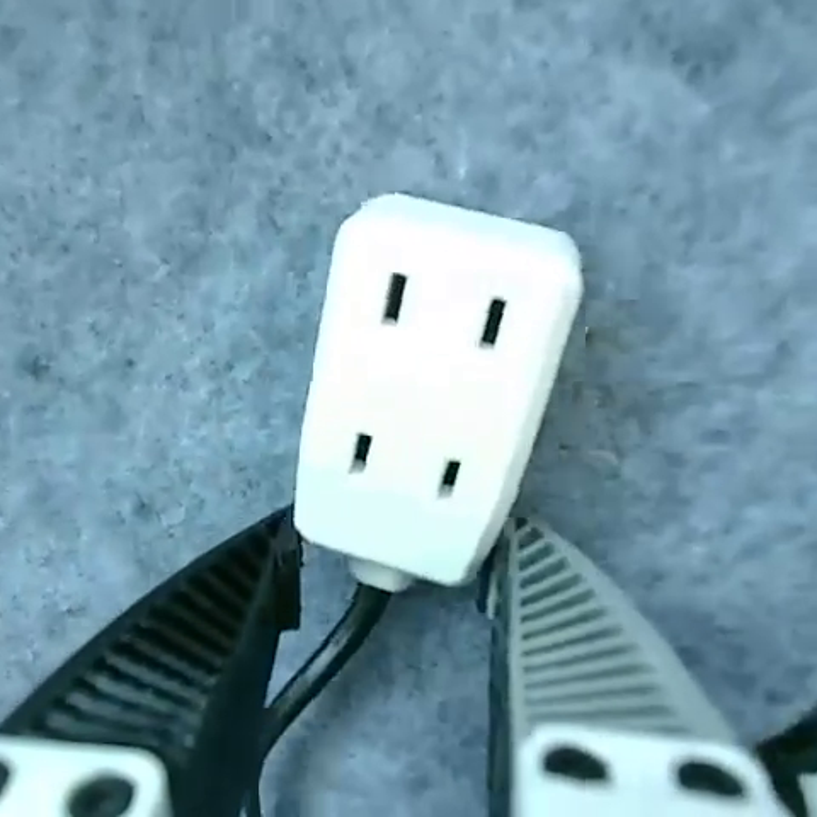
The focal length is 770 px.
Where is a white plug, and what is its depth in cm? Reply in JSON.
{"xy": [451, 302], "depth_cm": 9.2}
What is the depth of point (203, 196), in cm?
11.3
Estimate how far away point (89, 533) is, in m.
0.141
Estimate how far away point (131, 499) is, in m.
0.136
